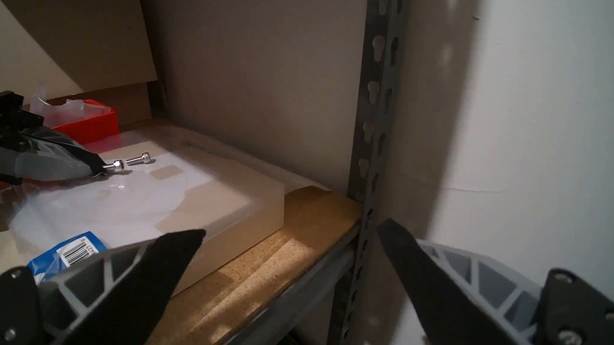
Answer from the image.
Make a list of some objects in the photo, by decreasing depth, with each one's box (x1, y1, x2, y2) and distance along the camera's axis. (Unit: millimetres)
red box: [53, 99, 119, 145], 301 mm
clear plastic bag: [29, 87, 111, 127], 292 mm
blue plastic packet: [27, 232, 107, 284], 140 mm

